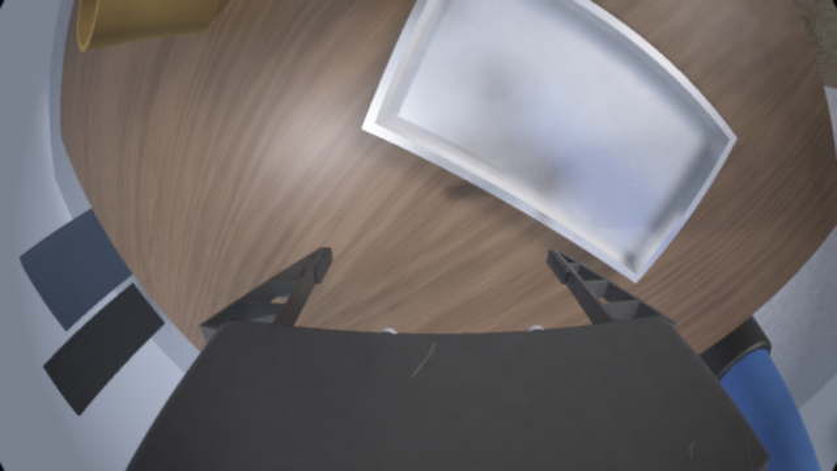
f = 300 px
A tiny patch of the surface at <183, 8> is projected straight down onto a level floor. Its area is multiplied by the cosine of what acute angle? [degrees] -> 88
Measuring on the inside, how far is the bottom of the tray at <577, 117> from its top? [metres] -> 0.013
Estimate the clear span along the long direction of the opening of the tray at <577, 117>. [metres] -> 0.172
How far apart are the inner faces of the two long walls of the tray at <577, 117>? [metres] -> 0.100
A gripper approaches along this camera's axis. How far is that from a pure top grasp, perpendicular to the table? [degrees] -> 31
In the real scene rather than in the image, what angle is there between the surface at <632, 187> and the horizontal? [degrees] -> 0
